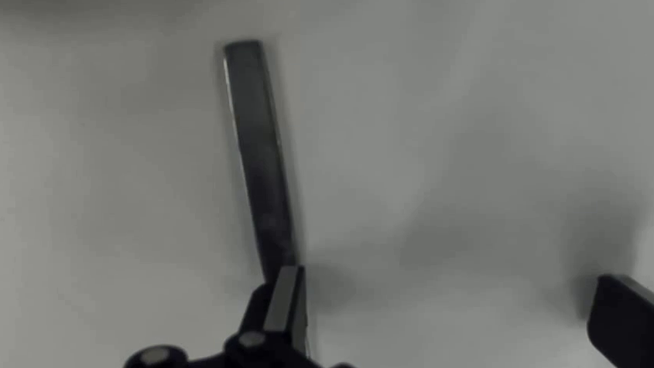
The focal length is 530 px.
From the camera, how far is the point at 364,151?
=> 142 millimeters.
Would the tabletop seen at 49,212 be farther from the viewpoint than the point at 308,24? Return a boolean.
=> True
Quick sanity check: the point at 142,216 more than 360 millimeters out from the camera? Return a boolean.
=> False
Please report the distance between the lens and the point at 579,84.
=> 131 millimeters.
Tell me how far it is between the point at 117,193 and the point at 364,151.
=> 72 millimeters.
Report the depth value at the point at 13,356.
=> 177 millimeters.
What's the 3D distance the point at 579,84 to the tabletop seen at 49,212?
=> 150 millimeters.
